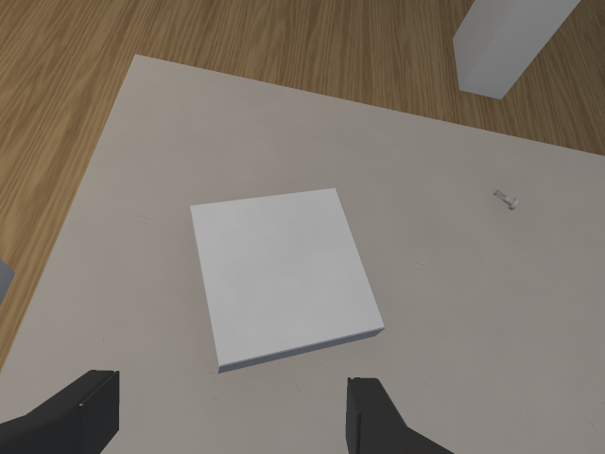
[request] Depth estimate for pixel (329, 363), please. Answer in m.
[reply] 0.302 meters or so.
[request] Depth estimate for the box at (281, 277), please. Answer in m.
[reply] 0.302 meters or so.
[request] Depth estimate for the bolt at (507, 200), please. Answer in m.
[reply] 0.400 meters or so.
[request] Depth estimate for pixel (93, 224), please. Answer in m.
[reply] 0.317 meters or so.
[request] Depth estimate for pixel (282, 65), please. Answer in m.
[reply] 1.453 meters or so.
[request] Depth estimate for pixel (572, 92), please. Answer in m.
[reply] 1.705 meters or so.
